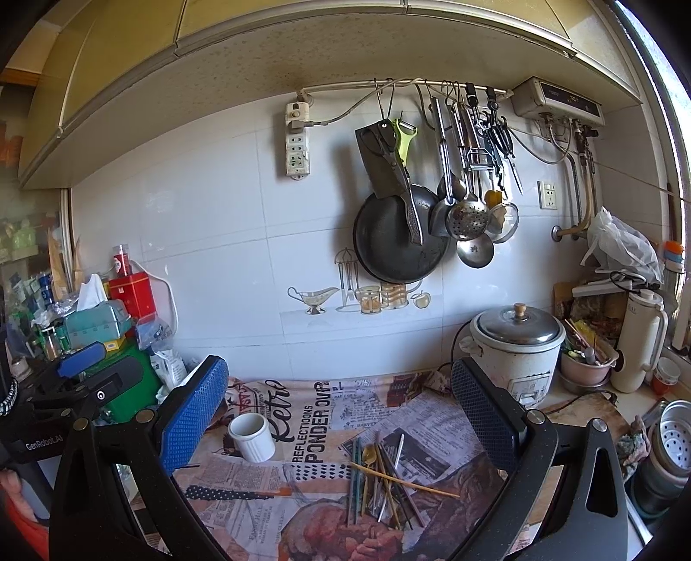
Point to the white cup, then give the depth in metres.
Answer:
(251, 437), 0.466 metres

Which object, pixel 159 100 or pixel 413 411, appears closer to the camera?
pixel 159 100

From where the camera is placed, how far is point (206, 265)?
68.3 centimetres

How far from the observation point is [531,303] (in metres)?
0.677

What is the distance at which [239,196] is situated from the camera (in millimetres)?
638

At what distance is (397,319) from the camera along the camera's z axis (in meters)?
0.699

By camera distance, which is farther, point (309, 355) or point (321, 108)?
point (309, 355)

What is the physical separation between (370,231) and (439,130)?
0.946 feet

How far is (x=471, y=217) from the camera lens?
1.805 feet

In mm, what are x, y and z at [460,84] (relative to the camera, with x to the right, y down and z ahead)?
(312, -510, 485)

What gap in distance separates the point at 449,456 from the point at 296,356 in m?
0.484

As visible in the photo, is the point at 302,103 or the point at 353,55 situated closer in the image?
the point at 353,55

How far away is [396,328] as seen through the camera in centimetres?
70.5

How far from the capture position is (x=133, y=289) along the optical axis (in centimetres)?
61.7

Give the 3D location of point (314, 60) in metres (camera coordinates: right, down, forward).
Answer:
(-0.049, -0.476, 0.417)

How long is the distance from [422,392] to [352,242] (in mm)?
457

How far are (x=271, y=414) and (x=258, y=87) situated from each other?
2.805ft

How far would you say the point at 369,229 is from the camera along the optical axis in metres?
0.577
